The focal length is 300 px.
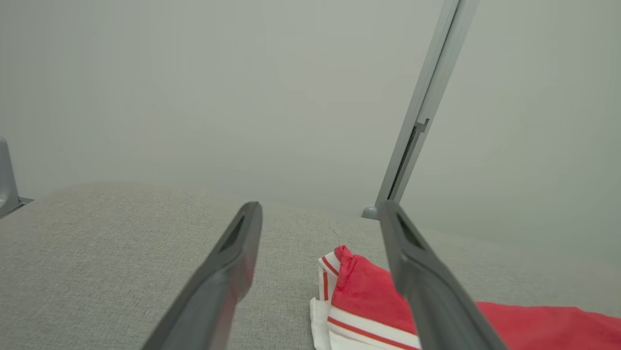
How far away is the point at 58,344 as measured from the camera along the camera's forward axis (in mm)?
194

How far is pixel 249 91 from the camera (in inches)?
27.38

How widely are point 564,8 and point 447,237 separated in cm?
60.8

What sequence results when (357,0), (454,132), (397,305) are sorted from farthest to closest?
(454,132) > (357,0) > (397,305)

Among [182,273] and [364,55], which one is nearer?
[182,273]

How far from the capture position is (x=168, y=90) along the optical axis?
692mm

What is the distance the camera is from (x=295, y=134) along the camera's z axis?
0.73 meters

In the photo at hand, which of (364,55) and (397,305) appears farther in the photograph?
(364,55)

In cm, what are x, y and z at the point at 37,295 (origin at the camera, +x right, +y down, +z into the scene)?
(-21.4, 9.4, 22.7)

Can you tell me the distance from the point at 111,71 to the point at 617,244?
4.922 ft

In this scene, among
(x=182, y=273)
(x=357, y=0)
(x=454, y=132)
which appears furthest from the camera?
(x=454, y=132)

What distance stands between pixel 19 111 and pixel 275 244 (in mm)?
778

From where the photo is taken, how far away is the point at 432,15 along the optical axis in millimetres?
636

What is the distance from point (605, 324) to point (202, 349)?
0.40 metres

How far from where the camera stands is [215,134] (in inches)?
28.75

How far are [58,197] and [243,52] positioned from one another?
450 millimetres

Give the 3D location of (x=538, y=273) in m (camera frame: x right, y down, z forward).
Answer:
(0.341, 0.147, 0.408)

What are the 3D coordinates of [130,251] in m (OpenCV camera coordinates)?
(-0.176, 0.075, 0.290)

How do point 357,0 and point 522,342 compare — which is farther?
point 357,0

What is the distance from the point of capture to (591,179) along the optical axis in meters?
0.76

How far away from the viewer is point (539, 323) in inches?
10.24

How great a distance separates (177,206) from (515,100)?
0.78 meters

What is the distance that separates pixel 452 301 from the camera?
6.4 centimetres
